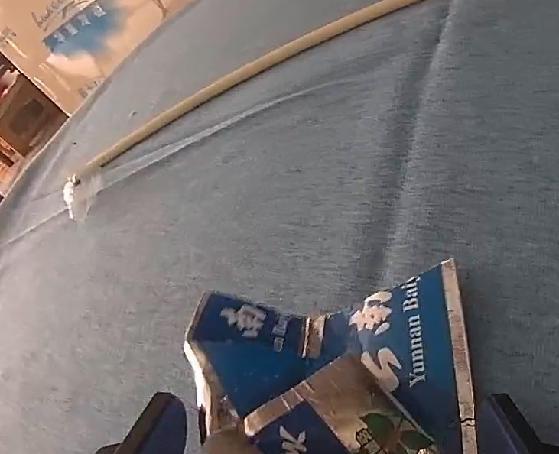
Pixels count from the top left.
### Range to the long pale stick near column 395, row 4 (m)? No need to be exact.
0.26m

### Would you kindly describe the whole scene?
A crumpled blue and silver packet with white lettering is near the gripper's dark fingers, above a greyish-blue cloth surface. A long pale stick lies across the cloth, with a bit of clear plastic at one end. A light-coloured box with blue markings is partly visible in the background.

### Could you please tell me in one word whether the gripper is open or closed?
Open

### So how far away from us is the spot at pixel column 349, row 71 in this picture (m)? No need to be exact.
0.24m

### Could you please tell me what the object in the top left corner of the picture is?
It looks like a light-coloured box with blue markings.

